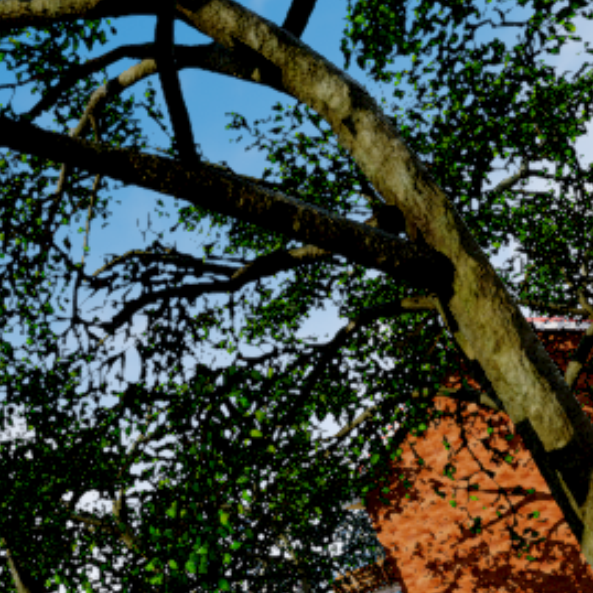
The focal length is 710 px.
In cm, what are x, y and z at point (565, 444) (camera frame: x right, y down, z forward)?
(184, 106, 498)

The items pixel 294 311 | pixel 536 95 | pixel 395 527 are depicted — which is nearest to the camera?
pixel 536 95

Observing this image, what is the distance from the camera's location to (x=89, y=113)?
9967 millimetres

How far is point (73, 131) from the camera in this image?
1072cm

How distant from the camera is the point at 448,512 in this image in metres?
20.1

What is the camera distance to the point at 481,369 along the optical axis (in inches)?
234

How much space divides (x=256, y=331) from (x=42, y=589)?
768 centimetres

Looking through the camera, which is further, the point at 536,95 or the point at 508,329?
the point at 536,95

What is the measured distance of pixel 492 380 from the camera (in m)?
5.45

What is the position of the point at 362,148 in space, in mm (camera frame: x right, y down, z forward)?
(514, -1149, 6278)

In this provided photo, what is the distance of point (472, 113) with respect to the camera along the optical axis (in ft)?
39.1

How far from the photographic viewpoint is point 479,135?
12.6 meters

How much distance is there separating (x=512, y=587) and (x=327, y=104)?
16793mm

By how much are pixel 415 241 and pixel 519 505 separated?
51.6 feet

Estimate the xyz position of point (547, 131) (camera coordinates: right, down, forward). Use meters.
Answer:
(4.34, -2.71, 13.72)

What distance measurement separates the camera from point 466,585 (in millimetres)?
19334

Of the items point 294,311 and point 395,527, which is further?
point 395,527

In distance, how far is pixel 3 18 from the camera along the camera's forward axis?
7.76 meters

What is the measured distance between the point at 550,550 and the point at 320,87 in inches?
655

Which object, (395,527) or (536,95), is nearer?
(536,95)

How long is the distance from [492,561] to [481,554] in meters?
0.33

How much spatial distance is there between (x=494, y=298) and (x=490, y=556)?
16.1m

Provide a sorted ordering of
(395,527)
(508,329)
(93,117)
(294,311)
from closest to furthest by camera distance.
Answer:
(508,329) < (93,117) < (294,311) < (395,527)
